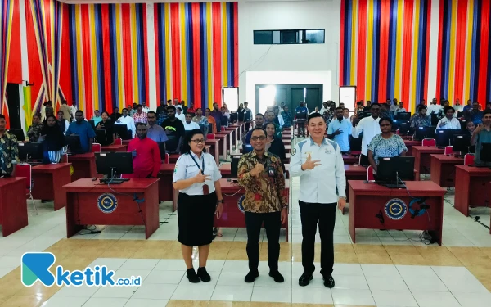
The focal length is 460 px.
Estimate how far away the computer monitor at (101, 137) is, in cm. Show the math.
Endpoints: (102, 129), (102, 145)
Actual size ≈ 35.3 cm
Size in pixels = 145 - 129 = 16 px
Distance from the camera = focal length × actual size / size in pixels = 460 × 35.3 / 16 = 1014.9 cm
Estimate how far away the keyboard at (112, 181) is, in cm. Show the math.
Endpoints: (99, 180), (128, 180)
Actual size ≈ 37.1 cm
Size in pixels = 128 - 99 = 29 px
Distance from the camera = focal length × actual size / size in pixels = 460 × 37.1 / 29 = 588.5 cm
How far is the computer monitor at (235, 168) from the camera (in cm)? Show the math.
Endpoints: (236, 154), (231, 178)
Actual size ≈ 28.9 cm
Size in pixels = √((236 - 231)² + (178 - 154)²) = 25 px
Distance from the camera = focal length × actual size / size in pixels = 460 × 28.9 / 25 = 531.8 cm
